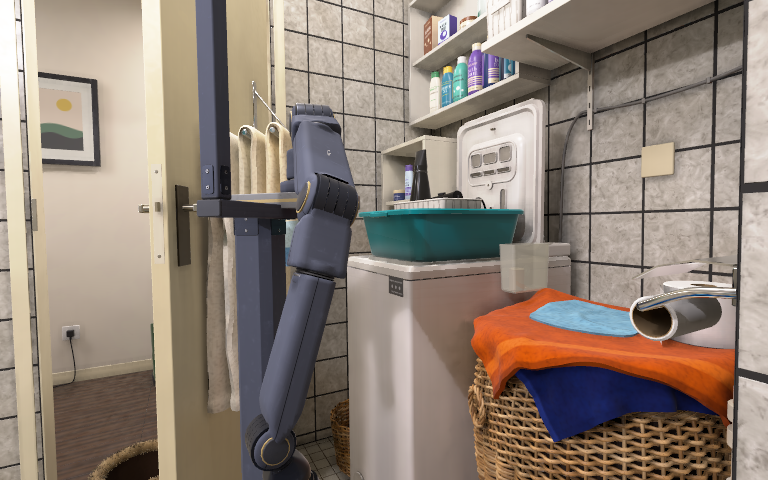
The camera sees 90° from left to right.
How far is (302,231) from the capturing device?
471mm

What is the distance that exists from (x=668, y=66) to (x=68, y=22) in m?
2.998

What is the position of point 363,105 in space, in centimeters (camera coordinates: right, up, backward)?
(-9.1, 59.8, -169.9)

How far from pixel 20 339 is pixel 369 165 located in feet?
4.428

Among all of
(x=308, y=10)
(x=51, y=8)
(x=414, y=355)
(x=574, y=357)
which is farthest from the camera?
(x=51, y=8)

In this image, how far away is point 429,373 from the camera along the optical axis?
0.955m

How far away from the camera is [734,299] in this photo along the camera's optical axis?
32.8cm

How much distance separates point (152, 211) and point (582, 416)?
2.936ft

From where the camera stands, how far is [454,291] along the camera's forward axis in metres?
0.983

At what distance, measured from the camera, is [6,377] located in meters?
1.171

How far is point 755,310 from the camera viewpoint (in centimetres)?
30.6

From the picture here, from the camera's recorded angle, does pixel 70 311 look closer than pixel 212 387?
No

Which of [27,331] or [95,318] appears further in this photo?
[95,318]

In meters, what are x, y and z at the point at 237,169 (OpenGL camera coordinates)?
(-0.381, 0.183, -0.994)

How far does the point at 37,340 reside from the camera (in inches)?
47.36

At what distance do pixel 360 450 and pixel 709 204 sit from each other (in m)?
1.173

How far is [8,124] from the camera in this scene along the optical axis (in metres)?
1.149

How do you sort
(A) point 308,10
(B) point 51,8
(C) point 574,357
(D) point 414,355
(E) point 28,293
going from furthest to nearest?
(B) point 51,8
(A) point 308,10
(E) point 28,293
(D) point 414,355
(C) point 574,357

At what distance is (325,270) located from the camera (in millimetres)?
464

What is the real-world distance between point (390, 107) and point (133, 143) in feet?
5.709

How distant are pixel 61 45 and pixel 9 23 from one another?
1421mm

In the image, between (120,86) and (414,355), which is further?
(120,86)

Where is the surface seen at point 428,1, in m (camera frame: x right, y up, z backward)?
(0.202, 1.080, -1.730)
